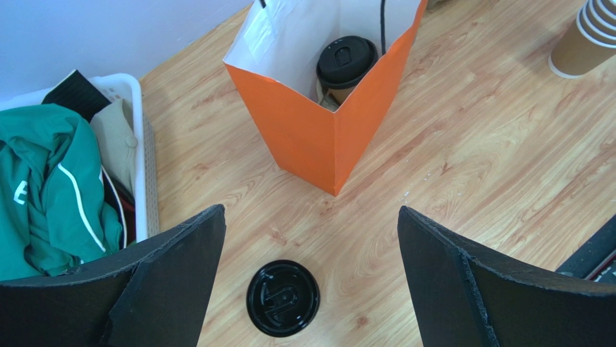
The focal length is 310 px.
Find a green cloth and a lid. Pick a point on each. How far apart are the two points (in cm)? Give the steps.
Green cloth: pixel (60, 227), depth ≈ 35.2 cm
Lid: pixel (283, 297), depth ≈ 39.6 cm
Offset in the image plane ≈ 26.7 cm
Depth offset = 39.6 - 35.2 = 4.4 cm
Total distance = sqrt(offset in the image plane^2 + depth offset^2) = sqrt(26.7^2 + 4.4^2) = 27.1 cm
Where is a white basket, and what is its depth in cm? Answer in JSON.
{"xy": [118, 86], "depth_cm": 48.2}
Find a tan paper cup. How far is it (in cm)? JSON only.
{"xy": [580, 52], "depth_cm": 46.7}
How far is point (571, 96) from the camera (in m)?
0.511
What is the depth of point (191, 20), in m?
0.583
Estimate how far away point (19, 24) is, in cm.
43.1
